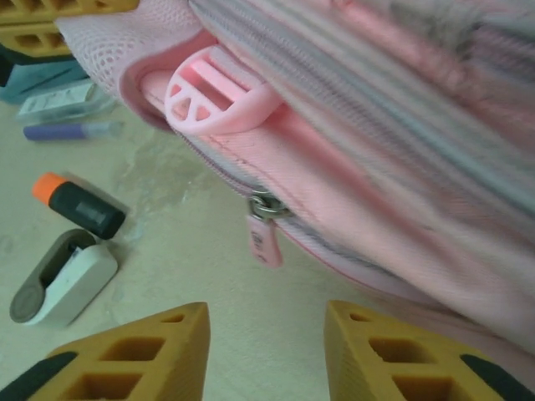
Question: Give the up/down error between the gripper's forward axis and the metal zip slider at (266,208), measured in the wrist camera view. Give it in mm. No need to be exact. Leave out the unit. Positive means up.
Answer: +25

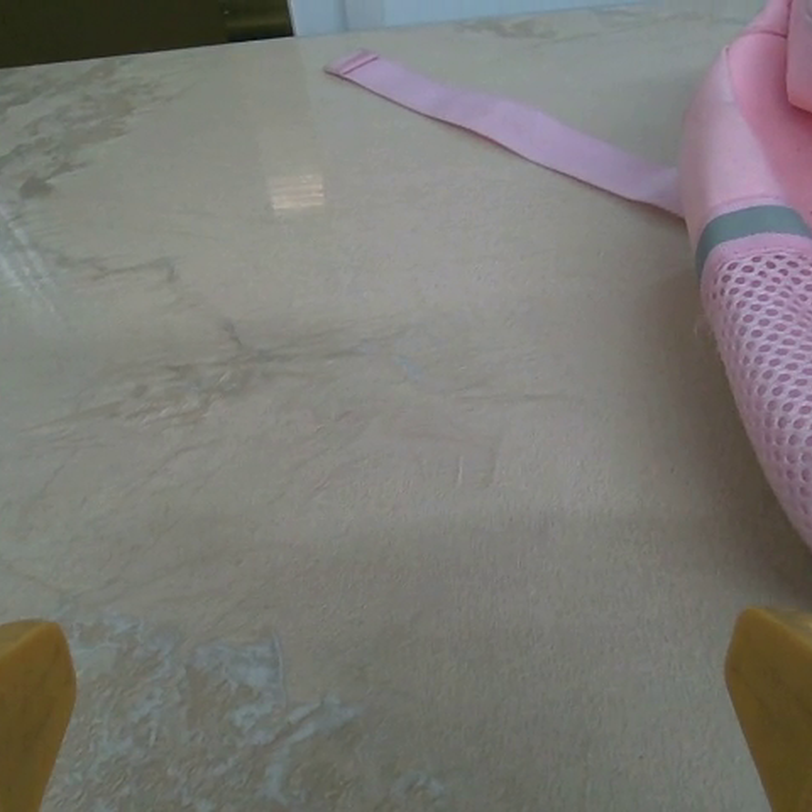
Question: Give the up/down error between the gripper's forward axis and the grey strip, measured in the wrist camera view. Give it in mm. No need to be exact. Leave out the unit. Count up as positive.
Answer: +39

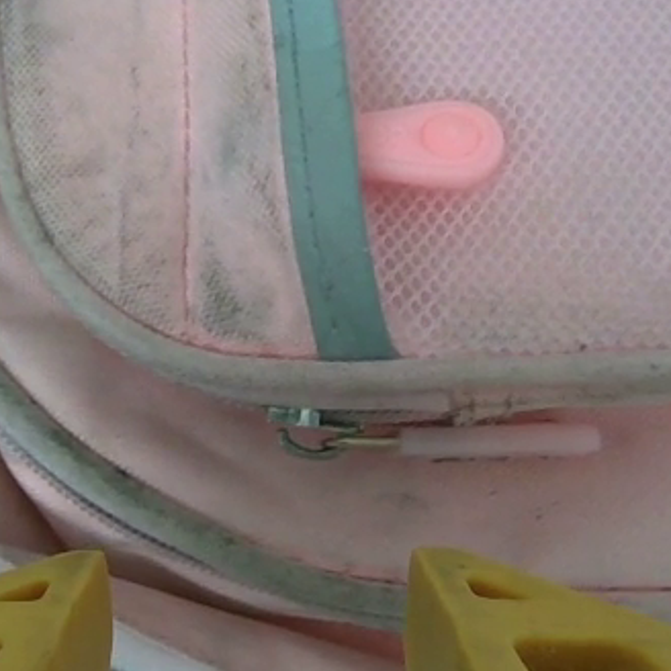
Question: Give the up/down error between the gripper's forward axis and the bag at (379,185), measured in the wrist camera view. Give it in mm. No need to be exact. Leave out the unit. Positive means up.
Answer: +36

